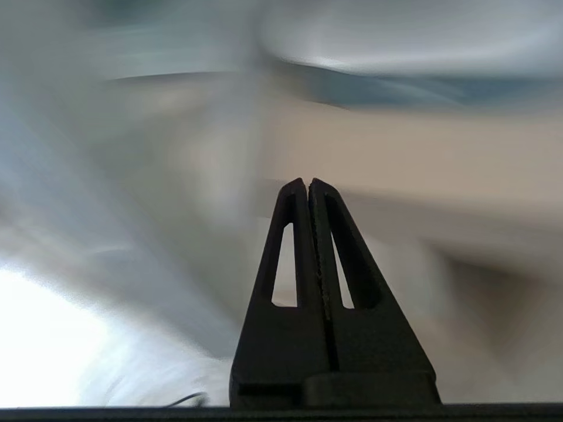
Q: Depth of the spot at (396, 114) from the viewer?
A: about 17.5 in
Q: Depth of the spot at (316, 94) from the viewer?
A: about 19.6 in
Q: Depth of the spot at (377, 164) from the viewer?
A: about 16.2 in
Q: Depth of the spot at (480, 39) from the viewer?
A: about 19.0 in
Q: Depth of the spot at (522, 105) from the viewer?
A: about 15.4 in
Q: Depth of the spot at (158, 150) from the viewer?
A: about 21.5 in
